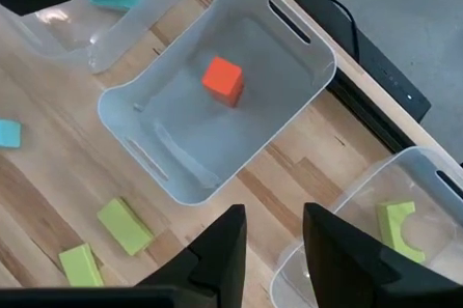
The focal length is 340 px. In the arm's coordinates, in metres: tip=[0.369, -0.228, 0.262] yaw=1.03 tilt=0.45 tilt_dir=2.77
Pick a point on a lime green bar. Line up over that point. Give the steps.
Lime green bar: pixel (392, 212)
Going straight down, the gripper lands at: (275, 195)
Offset right in the image ≈ 0.119 m
Offset up in the image ≈ -0.015 m
Image right, in the arm's axes = (cos(yaw), sin(yaw)) = (cos(1.03), sin(1.03)) = (0.515, 0.857)
Image up, in the arm's axes = (-sin(yaw), cos(yaw)) = (-0.857, 0.515)
Move = offset right × image right + offset up × image up = 0.119 × (0.515, 0.857) + (-0.015) × (-0.857, 0.515) = (0.074, 0.094) m
New position = tip + move = (0.369, -0.228) + (0.074, 0.094) = (0.443, -0.134) m
Distance to move = √(0.074² + 0.094²) = 0.120 m
Lined up before moving (within 0.02 m)? 0.120 ≥ 0.02, so no
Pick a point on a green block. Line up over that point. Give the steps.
Green block: pixel (116, 216)
Going straight down, the gripper lands at: (275, 195)
Offset right in the image ≈ -0.177 m
Offset up in the image ≈ -0.025 m
Image right, in the arm's axes = (cos(yaw), sin(yaw)) = (cos(1.03), sin(1.03)) = (0.515, 0.857)
Image up, in the arm's axes = (-sin(yaw), cos(yaw)) = (-0.857, 0.515)
Move = offset right × image right + offset up × image up = -0.177 × (0.515, 0.857) + (-0.025) × (-0.857, 0.515) = (-0.070, -0.165) m
New position = tip + move = (0.369, -0.228) + (-0.070, -0.165) = (0.299, -0.393) m
Distance to move = √((-0.070)² + (-0.165)²) = 0.179 m
Lined up before moving (within 0.02 m)? 0.179 ≥ 0.02, so no
